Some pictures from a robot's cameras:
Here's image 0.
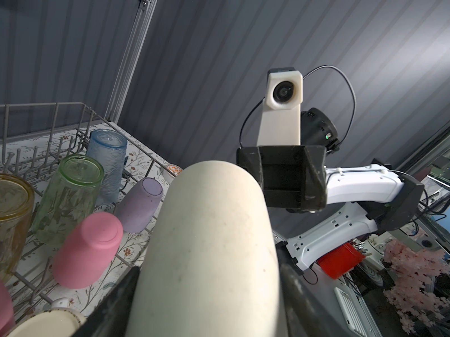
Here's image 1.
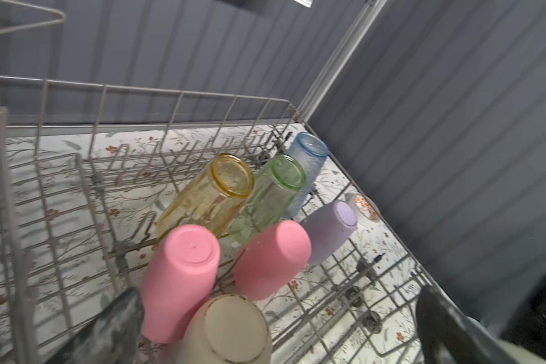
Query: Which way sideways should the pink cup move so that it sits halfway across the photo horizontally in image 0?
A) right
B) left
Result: A)
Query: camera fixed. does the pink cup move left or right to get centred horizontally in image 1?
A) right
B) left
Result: A)
